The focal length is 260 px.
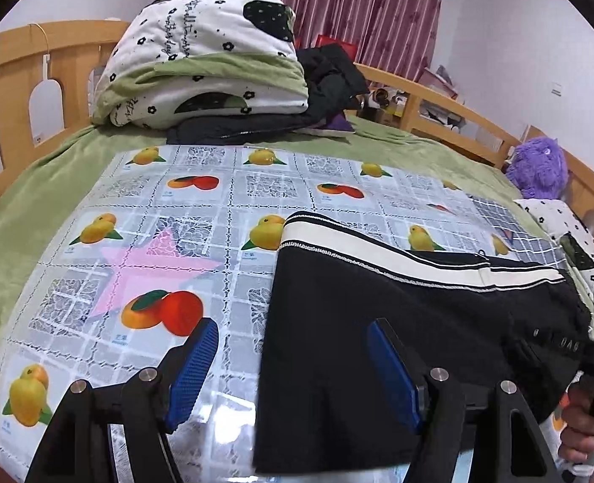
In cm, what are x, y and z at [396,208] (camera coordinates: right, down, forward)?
(17.8, -6.1, 44.0)

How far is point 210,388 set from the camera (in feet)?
0.56

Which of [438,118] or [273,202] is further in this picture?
[438,118]

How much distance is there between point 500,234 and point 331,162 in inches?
17.65

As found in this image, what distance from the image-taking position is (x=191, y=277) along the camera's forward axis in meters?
0.26

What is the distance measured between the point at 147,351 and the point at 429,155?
1007 millimetres

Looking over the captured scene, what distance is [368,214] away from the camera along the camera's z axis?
1.347 ft

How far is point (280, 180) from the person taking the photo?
446 millimetres

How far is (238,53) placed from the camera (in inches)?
18.94

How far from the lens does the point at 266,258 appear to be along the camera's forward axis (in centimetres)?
30.0

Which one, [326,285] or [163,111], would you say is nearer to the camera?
[326,285]

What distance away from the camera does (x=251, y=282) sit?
268 mm

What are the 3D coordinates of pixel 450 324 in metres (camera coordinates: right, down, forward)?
(0.172, 0.090, 0.244)

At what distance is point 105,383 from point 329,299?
0.21 metres

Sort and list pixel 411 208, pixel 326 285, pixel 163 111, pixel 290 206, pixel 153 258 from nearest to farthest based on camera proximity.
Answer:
pixel 326 285
pixel 153 258
pixel 290 206
pixel 411 208
pixel 163 111

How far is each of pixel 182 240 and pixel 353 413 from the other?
26.1 cm

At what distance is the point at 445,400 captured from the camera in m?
0.06

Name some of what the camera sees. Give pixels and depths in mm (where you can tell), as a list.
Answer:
- fruit-print cloth [171, 198]: 356 mm
- pink star [149, 261]: 258 mm
- purple plush toy [539, 168]
